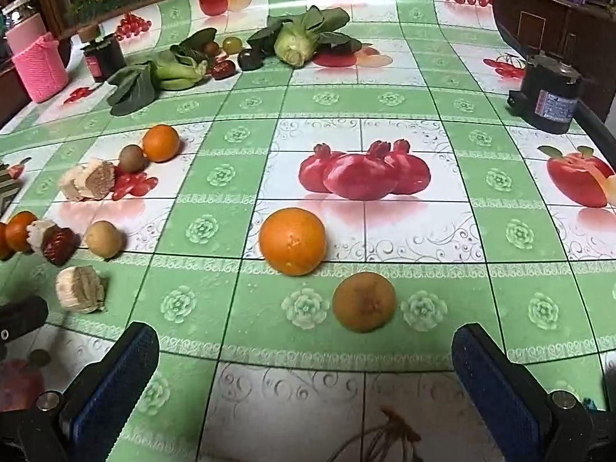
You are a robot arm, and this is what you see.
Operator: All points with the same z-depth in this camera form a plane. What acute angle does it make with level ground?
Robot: 40 deg
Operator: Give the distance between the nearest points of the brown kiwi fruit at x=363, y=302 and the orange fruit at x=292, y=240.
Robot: 1.6 centimeters
